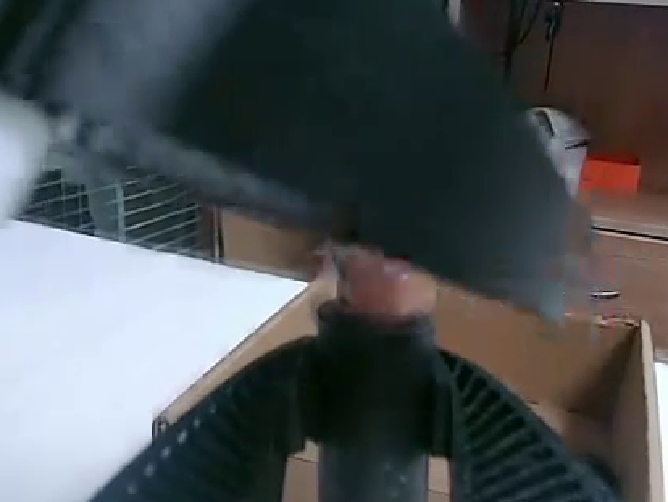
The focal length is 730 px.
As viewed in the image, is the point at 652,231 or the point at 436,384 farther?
the point at 652,231

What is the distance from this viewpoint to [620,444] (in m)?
0.27

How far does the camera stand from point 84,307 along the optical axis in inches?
16.04

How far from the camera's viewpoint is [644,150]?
42.04 inches

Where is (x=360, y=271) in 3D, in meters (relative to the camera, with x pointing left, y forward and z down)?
(-0.004, 0.117, 0.003)

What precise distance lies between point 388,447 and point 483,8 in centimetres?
96.5

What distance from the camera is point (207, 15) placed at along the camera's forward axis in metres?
0.07

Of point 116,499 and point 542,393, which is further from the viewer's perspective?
point 542,393

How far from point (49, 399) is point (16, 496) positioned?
2.50 inches

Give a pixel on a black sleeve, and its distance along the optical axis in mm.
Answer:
(373, 426), 120 mm

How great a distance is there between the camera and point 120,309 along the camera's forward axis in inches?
16.00

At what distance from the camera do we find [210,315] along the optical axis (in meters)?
0.40

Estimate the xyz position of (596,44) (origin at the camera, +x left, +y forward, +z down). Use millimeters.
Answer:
(-384, 1050, -303)

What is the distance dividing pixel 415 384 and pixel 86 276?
0.36 metres

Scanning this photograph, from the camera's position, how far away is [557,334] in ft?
1.01

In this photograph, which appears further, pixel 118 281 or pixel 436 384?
pixel 118 281

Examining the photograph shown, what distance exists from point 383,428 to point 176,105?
2.77 inches

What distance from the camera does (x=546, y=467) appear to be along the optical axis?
0.10m
